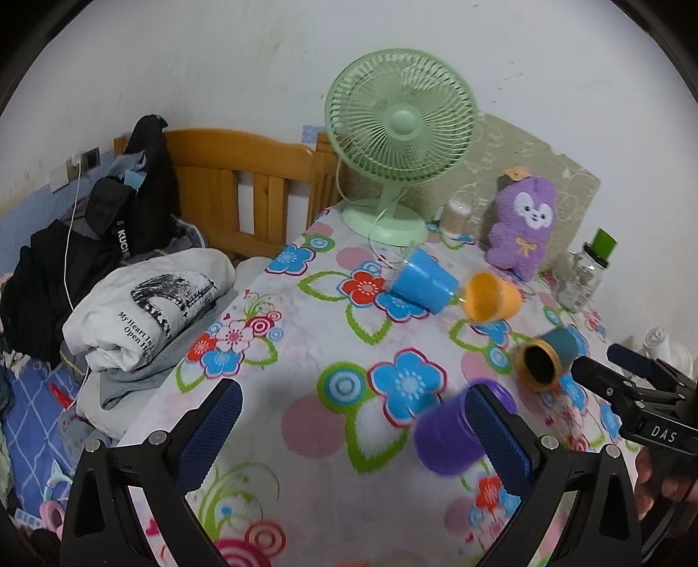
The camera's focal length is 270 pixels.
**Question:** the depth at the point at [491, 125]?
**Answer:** It's about 15.7 in away.

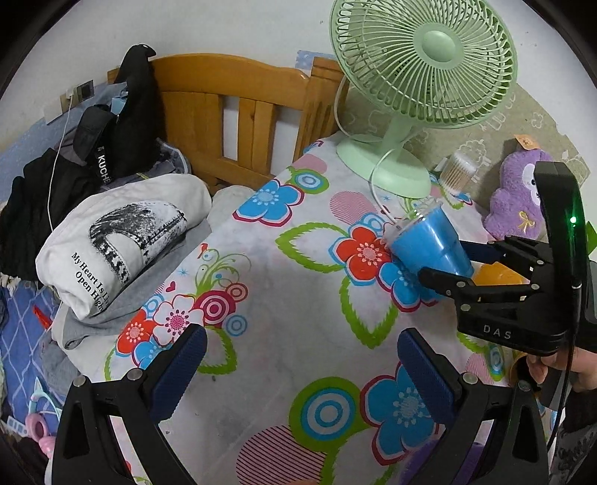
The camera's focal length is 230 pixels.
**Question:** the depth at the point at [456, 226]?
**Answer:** It's about 11.6 in away.

